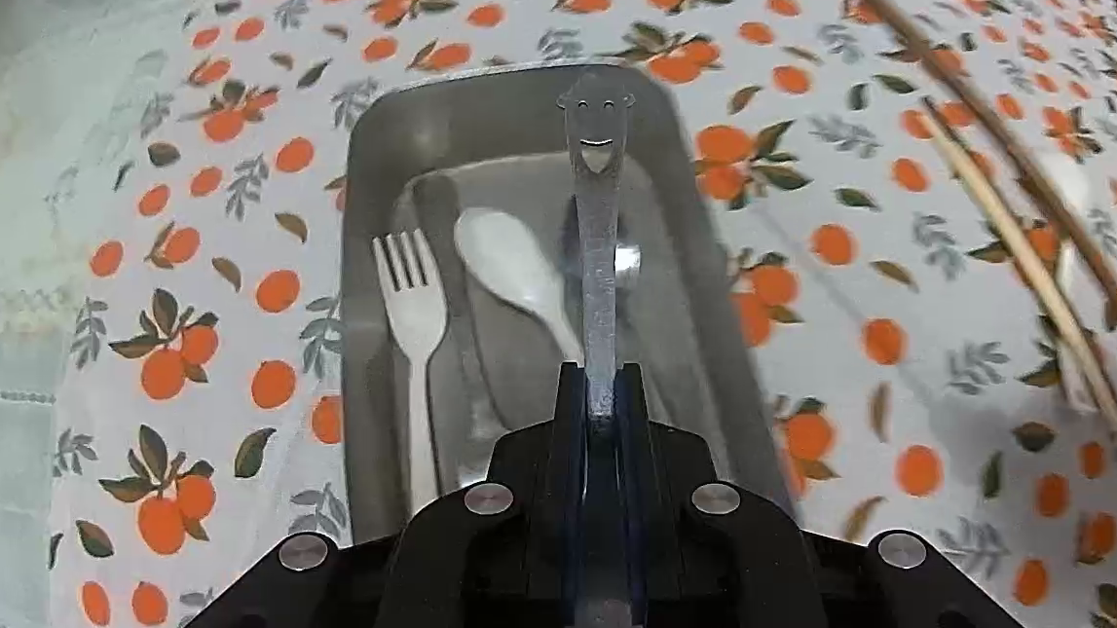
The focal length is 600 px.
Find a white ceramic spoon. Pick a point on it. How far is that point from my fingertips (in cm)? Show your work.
Where the fingertips would meet: pixel (599, 388), depth ≈ 13.1 cm
White ceramic spoon: pixel (496, 244), depth ≈ 22.9 cm
Ahead = object depth - fingertip depth = 22.9 - 13.1 = 9.8 cm
Right of the fingertips ≈ -4.0 cm
Down from the fingertips ≈ -3.0 cm
Distance = √(ahead² + right² + down²) = √(9.8² + (-4.0)² + (-3.0)²) = 11.0 cm
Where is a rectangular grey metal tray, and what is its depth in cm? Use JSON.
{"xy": [491, 130], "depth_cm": 25.0}
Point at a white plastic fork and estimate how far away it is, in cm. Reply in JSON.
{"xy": [404, 262], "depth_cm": 22.0}
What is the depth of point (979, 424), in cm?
20.9
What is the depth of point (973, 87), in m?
0.32
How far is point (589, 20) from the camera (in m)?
0.32
